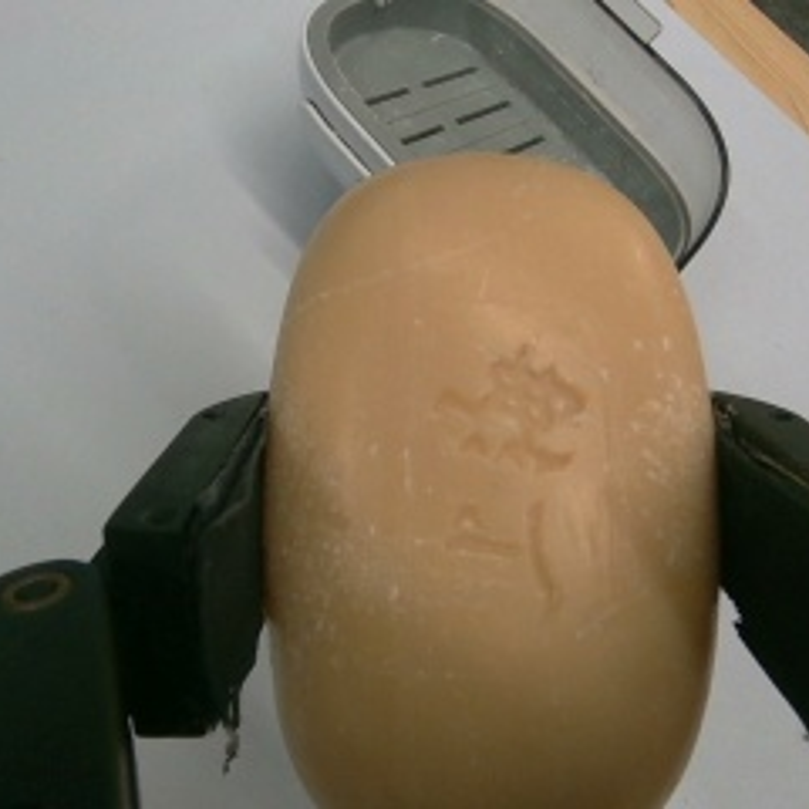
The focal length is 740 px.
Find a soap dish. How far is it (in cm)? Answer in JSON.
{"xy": [507, 89], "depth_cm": 23.4}
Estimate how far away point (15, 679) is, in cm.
5.6
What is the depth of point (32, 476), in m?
0.200
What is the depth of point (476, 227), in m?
0.085
